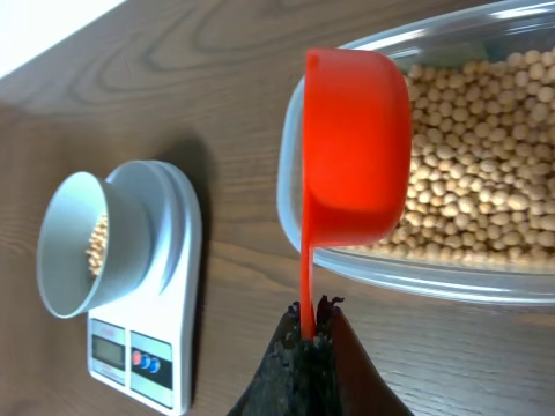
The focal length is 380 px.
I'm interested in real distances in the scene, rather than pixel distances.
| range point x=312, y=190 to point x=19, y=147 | 763 millimetres |
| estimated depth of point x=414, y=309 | 220 millimetres |
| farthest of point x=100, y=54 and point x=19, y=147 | point x=19, y=147 |
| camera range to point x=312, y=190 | 95 millimetres |
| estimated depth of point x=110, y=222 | 288 millimetres |
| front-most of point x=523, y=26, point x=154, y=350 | point x=523, y=26 |
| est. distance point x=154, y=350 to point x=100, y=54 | 423 millimetres |
